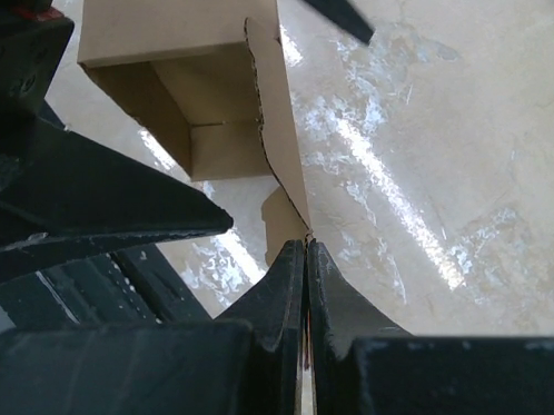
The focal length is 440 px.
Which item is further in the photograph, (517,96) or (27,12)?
(517,96)

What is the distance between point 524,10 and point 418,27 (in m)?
0.10

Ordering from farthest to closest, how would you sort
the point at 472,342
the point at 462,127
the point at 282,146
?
1. the point at 462,127
2. the point at 282,146
3. the point at 472,342

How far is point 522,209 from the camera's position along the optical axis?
1.310 feet

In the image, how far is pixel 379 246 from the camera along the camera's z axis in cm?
41.2

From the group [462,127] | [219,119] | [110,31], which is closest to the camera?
[110,31]

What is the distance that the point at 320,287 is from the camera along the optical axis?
0.10 meters

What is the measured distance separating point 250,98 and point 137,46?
0.474 feet

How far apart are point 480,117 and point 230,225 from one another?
0.32 m

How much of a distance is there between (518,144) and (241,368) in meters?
0.43

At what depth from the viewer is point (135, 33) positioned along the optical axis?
196 millimetres

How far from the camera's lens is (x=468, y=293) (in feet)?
1.34

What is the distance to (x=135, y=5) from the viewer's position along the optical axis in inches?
7.78

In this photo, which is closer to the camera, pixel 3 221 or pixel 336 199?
pixel 3 221

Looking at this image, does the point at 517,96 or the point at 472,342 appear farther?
the point at 517,96

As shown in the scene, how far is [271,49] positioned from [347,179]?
24.6 cm

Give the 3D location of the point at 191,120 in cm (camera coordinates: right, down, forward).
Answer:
(-7.3, -7.5, 38.0)

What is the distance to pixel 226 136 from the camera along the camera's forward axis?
0.38 metres

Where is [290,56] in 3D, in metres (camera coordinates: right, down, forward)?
(0.013, -0.141, 0.404)

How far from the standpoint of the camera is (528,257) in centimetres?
40.2

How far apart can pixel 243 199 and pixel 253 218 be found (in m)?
0.02

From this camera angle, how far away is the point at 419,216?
1.336ft

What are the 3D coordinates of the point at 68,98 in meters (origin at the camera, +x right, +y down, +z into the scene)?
(-0.196, -0.103, 0.422)
